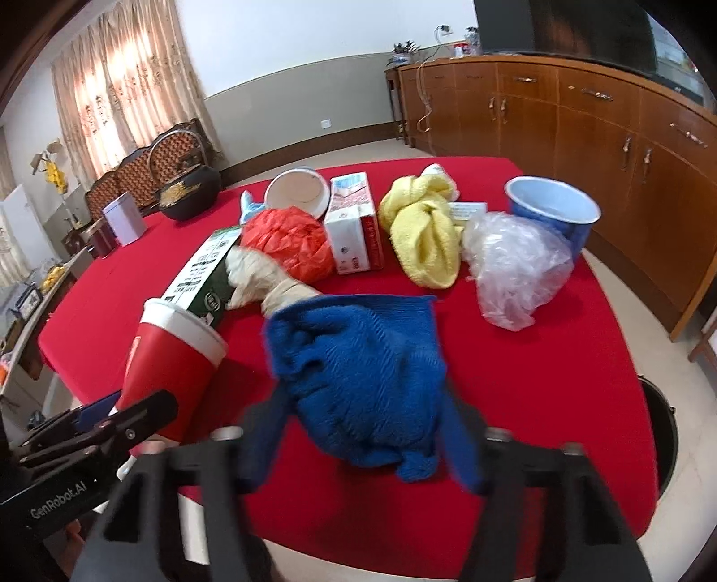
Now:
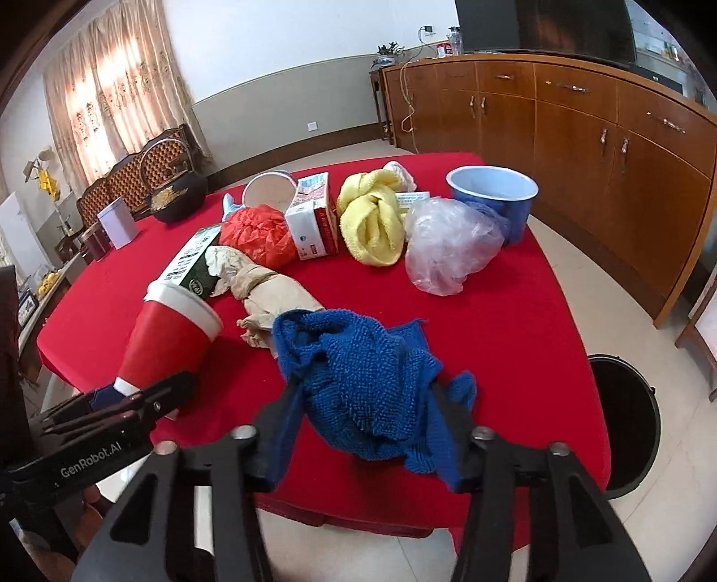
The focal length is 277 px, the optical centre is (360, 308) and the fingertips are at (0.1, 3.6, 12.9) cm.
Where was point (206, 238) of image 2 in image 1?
[224, 243]
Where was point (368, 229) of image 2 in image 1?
[424, 244]
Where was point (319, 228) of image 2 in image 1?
[365, 239]
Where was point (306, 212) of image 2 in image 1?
[350, 219]
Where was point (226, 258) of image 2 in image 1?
[257, 268]
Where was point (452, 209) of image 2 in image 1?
[527, 230]
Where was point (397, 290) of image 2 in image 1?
[456, 319]
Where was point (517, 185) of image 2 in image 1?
[580, 205]
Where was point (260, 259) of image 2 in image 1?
[293, 272]
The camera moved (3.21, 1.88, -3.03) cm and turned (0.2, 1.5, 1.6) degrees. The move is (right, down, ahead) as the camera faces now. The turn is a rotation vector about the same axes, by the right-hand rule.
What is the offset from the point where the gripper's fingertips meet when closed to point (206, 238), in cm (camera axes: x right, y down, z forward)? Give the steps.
Match in image 1: (224, 243)
Lens distortion: too large to triangulate
Depth by eye ≈ 26.6 cm
Right of the camera ≈ -17.1 cm
Down from the camera ≈ -7.8 cm
From the fingertips = (right, down, depth) - fingertips = (-17.1, -7.8, 26.6) - (0.1, 3.6, 12.9) = (-17.2, -11.4, 13.7) cm
If I closed now, would that point be between the fingertips? no
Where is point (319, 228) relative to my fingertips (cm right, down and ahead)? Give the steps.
Match in image 1: (365, 239)
Lens distortion: small
Without the rotation = (365, 239) rotated by (-0.2, -1.5, -1.6) degrees = (356, 240)
Parallax in x = 356 - 319 = 37 px
Pixels from centre = 356 - 360 = -4 px
Depth = (focal length * move right - pixels from centre * move ahead) / parallax = (277 * 3.21 - (-4) * (-3.03)) / 37 = (889.17 - 12.12) / 37 = 877.05 / 37 = 23.7 cm
Right of the camera ≈ -3.7 cm
Down from the camera ≈ -7.1 cm
From the fingertips = (right, down, depth) - fingertips = (-3.7, -7.1, 23.7) - (0.1, 3.6, 12.9) = (-3.8, -10.7, 10.8) cm
If I closed now, would that point be between the fingertips? no
